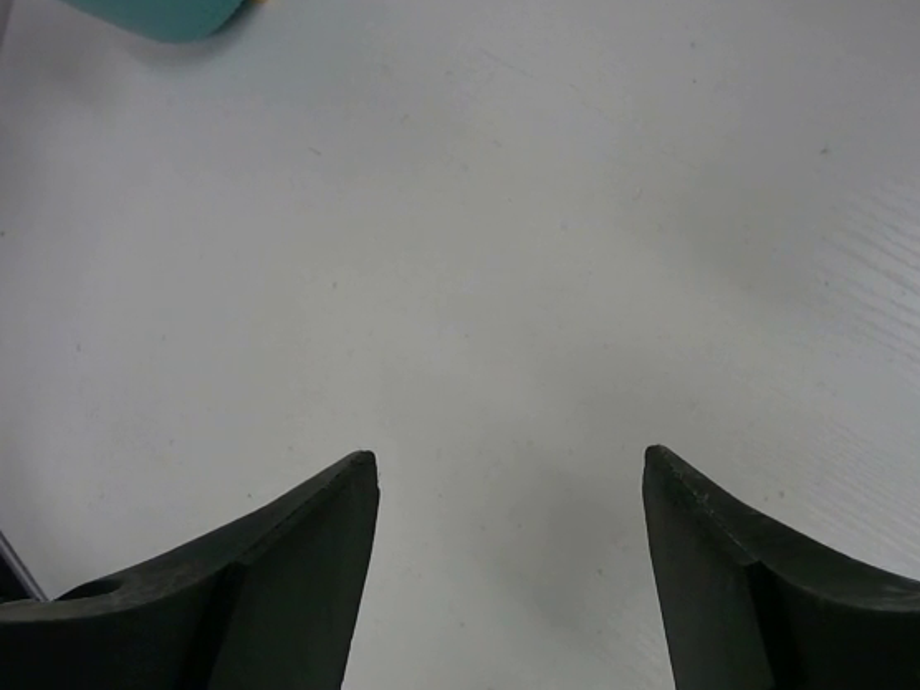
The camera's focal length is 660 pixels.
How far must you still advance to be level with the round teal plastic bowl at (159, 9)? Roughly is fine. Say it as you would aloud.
three hundred twenty-four millimetres

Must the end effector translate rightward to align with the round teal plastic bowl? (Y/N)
N

